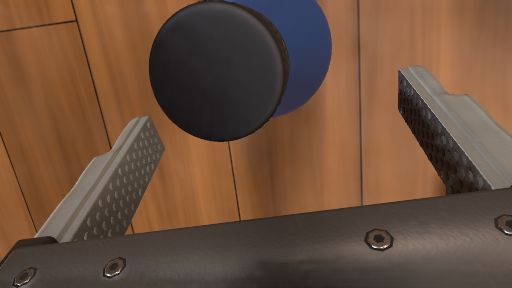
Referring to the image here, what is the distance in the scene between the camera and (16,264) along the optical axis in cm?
7.3

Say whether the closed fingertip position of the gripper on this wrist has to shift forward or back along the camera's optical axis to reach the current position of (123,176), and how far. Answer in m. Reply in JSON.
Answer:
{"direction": "back", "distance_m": 0.025}

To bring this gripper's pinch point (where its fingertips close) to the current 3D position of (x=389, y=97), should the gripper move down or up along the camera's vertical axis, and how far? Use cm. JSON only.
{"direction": "up", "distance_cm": 2.4}

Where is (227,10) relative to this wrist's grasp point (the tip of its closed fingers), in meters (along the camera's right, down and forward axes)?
(-0.012, -0.012, -0.087)

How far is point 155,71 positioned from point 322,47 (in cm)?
7.8

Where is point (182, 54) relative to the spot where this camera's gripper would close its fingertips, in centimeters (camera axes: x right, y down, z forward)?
(-2.2, -0.4, -8.2)

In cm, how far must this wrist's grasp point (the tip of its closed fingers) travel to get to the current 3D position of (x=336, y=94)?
14.8

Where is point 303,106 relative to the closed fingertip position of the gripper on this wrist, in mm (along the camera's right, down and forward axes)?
(35, -18, 139)

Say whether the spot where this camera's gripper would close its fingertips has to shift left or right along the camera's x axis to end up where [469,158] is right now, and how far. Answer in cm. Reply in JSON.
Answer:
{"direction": "right", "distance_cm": 4.9}

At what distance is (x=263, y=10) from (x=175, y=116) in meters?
0.056

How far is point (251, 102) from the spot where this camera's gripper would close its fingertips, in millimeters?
82

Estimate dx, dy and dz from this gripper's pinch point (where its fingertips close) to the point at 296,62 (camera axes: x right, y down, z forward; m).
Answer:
(0.007, -0.014, -0.037)

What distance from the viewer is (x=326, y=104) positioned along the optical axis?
0.288 m

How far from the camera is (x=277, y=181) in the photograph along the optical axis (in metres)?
0.318

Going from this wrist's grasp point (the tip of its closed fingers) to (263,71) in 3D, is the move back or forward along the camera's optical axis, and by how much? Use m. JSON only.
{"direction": "back", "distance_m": 0.084}

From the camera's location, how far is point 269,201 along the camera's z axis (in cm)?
32.7

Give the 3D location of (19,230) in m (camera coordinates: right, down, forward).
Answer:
(-0.273, 0.100, 0.385)

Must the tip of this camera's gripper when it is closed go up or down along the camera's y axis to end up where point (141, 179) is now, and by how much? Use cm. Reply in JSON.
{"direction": "down", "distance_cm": 2.9}

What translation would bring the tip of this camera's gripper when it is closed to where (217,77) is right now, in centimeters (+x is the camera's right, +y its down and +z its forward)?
(-1.5, 0.0, -8.2)
